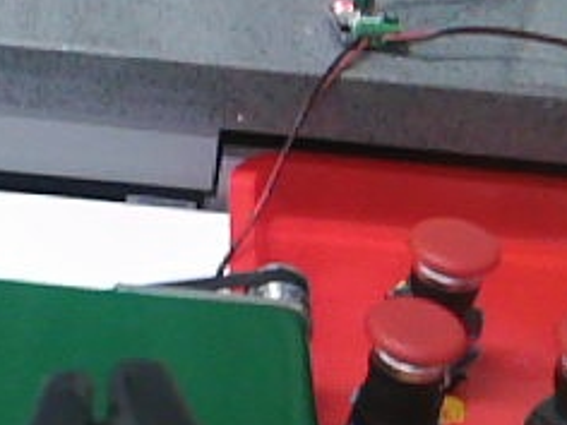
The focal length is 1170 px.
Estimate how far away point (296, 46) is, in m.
0.613
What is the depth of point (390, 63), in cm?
59.7
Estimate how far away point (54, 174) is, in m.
0.658
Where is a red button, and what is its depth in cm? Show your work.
Location: (450, 248)
Opposite edges: (412, 249), (498, 249)
Size in pixels = 498 − 412 = 86 px
Actual size ≈ 3.6 cm
Distance from the camera = focal length × actual size ÷ size in pixels = 1170 × 3.6 ÷ 86 = 49.0 cm
